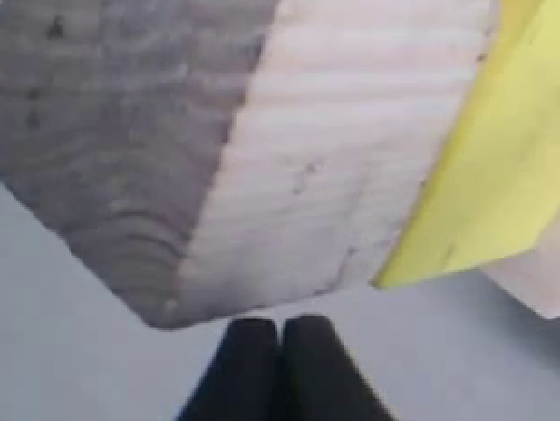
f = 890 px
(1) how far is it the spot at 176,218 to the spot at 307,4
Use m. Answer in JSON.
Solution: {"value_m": 0.029}
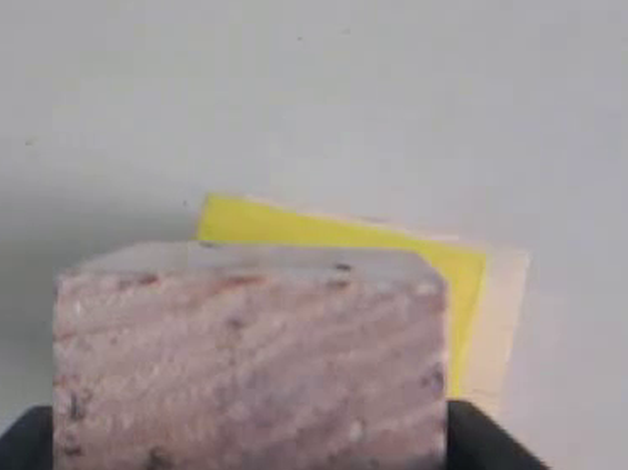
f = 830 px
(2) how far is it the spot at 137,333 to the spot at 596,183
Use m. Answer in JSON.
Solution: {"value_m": 0.230}
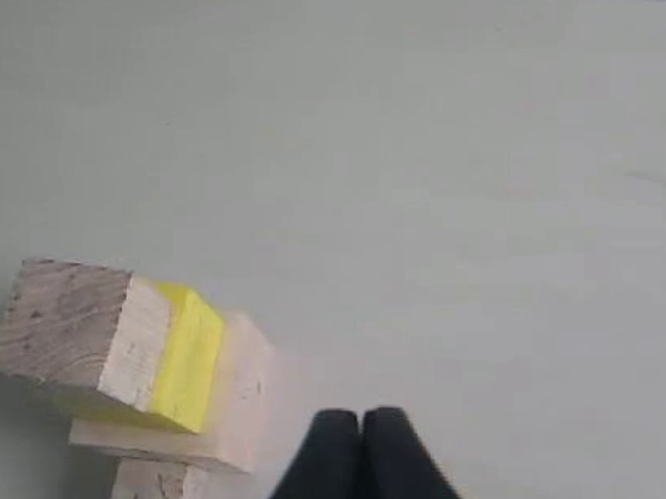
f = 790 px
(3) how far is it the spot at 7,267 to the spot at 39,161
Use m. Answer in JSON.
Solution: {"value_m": 0.082}
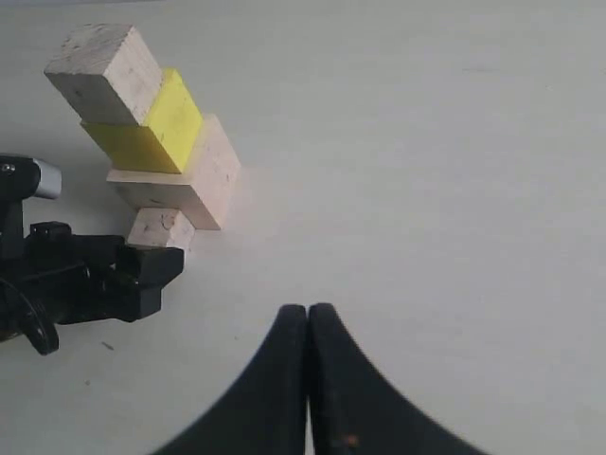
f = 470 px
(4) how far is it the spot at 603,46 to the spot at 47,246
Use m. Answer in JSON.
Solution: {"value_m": 0.536}
